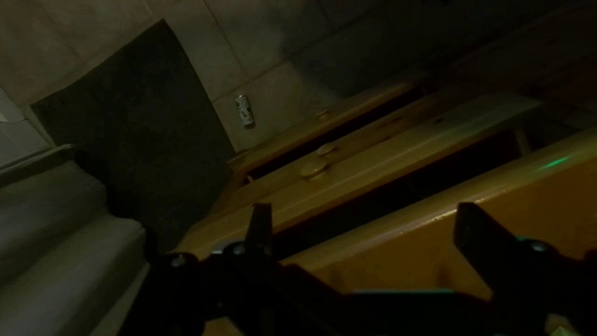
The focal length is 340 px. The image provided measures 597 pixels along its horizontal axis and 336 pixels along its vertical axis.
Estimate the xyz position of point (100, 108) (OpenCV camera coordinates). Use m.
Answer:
(-0.686, -0.214, 1.174)

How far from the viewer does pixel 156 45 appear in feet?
3.535

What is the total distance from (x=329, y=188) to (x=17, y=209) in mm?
986

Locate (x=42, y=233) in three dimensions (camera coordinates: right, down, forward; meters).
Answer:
(-0.736, 0.179, 0.978)

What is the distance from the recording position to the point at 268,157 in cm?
85.3

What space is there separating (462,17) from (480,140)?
2.546 feet

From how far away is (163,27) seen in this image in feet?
3.457

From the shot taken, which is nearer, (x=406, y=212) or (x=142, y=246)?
(x=406, y=212)

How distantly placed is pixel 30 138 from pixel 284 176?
1.088 m

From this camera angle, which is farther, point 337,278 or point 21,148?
point 21,148

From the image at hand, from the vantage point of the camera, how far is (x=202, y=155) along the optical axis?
1214mm

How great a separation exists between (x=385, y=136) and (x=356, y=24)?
0.560 meters

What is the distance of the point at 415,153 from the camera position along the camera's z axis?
1.311ft

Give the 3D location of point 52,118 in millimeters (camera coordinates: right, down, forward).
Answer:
(-870, -183, 1202)

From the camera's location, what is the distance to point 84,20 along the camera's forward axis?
106.4 cm

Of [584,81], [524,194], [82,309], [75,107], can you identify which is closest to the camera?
[524,194]

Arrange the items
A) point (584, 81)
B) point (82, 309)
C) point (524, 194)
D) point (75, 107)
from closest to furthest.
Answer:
point (524, 194) < point (584, 81) < point (82, 309) < point (75, 107)

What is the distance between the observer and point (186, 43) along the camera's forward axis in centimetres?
106.8

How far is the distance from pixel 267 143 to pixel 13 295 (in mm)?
748

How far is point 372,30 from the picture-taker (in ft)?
3.339

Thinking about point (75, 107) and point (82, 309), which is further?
point (75, 107)

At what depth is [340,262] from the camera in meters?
0.323

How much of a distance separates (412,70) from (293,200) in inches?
23.71
